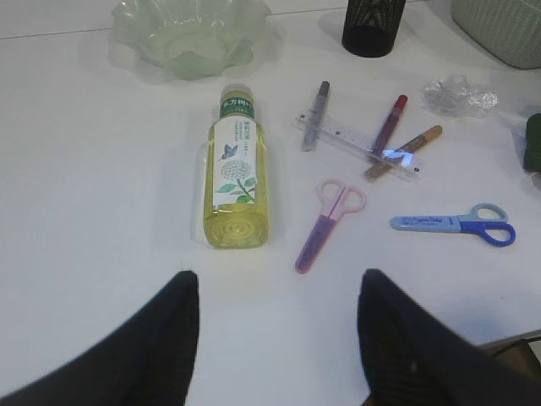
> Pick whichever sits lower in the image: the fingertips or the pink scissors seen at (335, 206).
the fingertips
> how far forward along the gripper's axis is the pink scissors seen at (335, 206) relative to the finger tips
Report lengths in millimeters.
307 mm
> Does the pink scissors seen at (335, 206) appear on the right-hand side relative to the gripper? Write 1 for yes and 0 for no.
1
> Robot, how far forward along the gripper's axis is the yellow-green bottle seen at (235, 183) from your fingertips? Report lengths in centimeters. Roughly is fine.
26 cm
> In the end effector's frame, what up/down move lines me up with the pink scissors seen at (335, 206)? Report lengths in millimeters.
101 mm down
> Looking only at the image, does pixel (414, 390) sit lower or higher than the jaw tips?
lower
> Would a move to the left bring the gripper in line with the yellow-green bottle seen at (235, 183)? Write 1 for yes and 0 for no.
1
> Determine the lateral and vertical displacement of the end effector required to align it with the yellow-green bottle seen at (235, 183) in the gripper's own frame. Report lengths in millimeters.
37 mm left / 56 mm down
